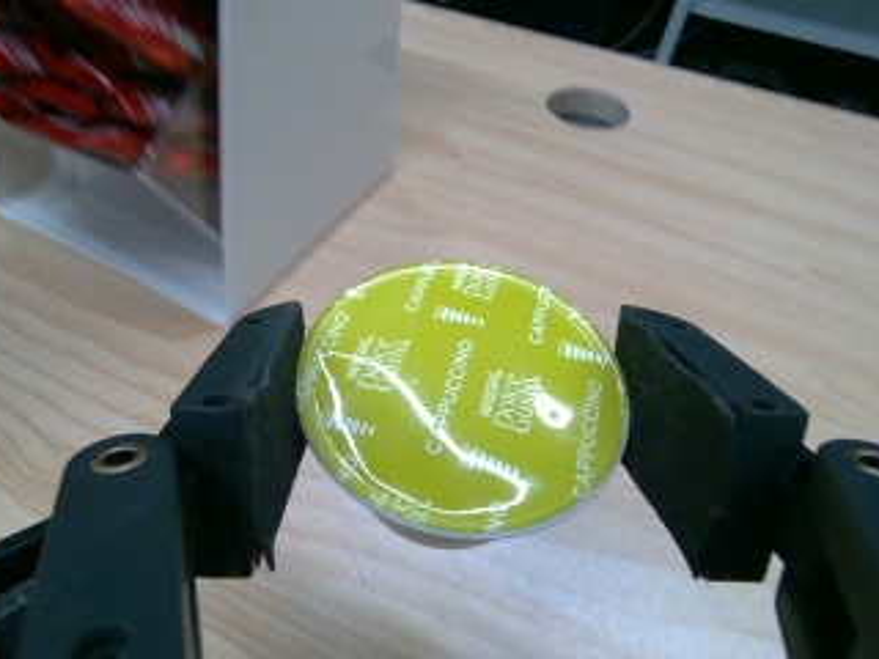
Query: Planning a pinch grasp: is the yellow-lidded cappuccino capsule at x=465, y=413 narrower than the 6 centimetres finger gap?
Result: Yes
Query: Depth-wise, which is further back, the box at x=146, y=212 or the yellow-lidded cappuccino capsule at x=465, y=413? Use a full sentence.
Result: Of the box at x=146, y=212 and the yellow-lidded cappuccino capsule at x=465, y=413, the one farther from the camera is the box.
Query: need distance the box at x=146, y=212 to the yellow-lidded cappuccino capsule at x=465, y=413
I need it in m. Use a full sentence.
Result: The 3D distance between the box at x=146, y=212 and the yellow-lidded cappuccino capsule at x=465, y=413 comes to 0.230 metres.
